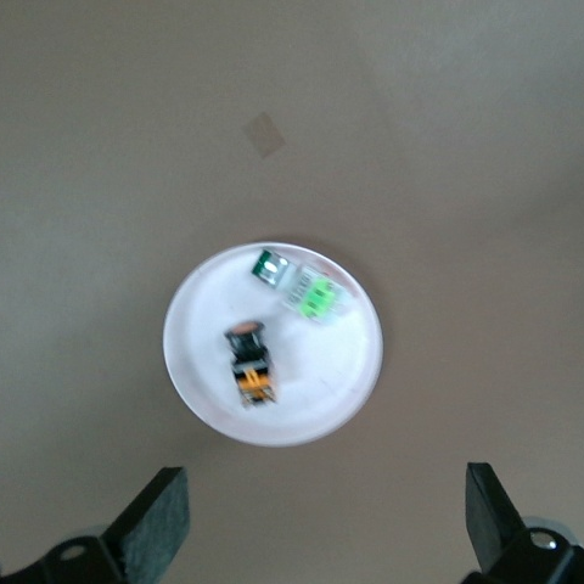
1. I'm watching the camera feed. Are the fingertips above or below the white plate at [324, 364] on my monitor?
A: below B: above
A
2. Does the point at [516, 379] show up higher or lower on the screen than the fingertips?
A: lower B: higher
B
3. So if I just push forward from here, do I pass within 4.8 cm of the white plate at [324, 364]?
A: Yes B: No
A
